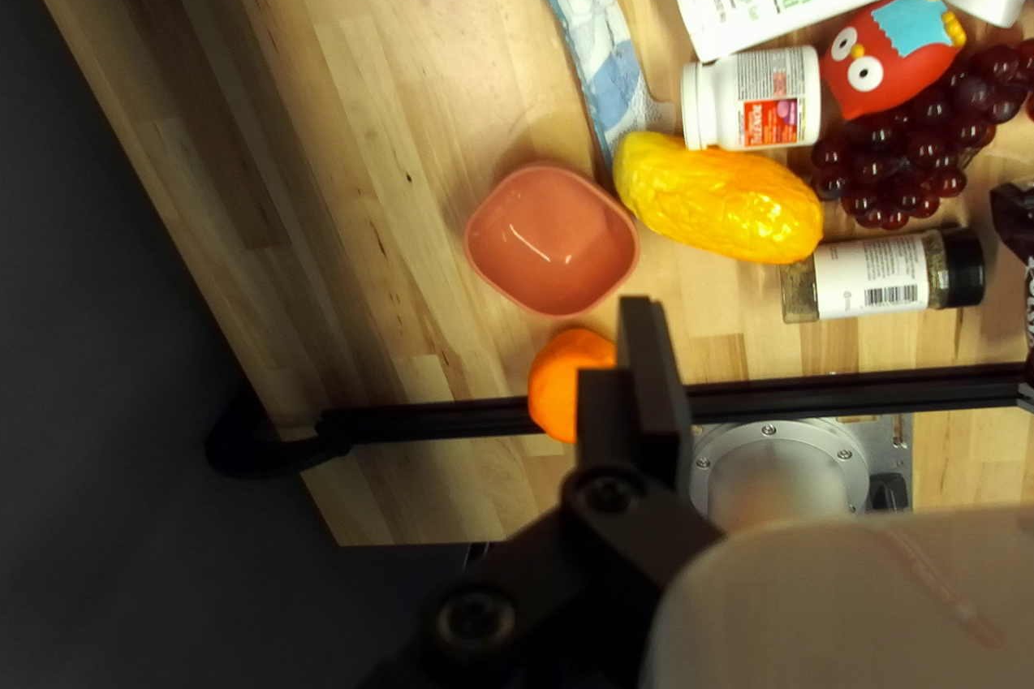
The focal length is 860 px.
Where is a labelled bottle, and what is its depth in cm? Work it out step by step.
Pixel: (750, 92)
Endpoints: (680, 108), (820, 93)
Size in the image = √((820 − 680)² + (108 − 93)²) = 141 px
Real size ≈ 6.8 cm
Depth = focal length × real size ÷ size in the image = 860 × 6.8 ÷ 141 = 41.5 cm
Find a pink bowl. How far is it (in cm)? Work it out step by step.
Pixel: (549, 230)
Endpoints: (507, 296), (598, 187)
Size in the image = √((598 − 507)² + (296 − 187)²) = 142 px
Real size ≈ 9.0 cm
Depth = focal length × real size ÷ size in the image = 860 × 9.0 ÷ 142 = 54.5 cm
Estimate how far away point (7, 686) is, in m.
0.474
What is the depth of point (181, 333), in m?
0.630
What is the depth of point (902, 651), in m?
0.066
